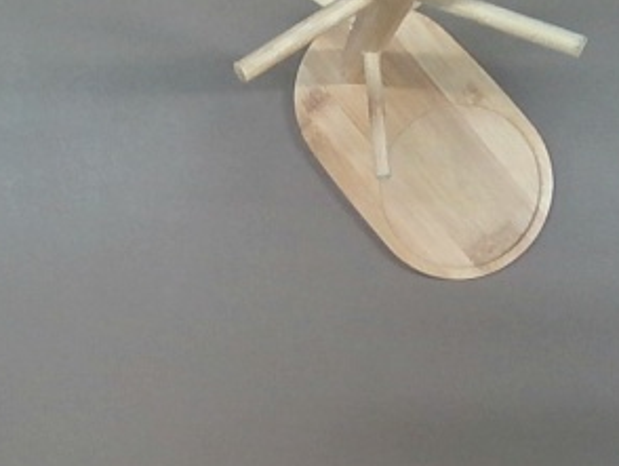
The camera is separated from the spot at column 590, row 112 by 24.8 in.
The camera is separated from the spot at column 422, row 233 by 24.2 in.
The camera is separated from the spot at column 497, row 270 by 24.7 in.
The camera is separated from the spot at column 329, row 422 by 24.6 in.
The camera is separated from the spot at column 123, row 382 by 24.3 in.
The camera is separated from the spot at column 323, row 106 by 24.0 in.
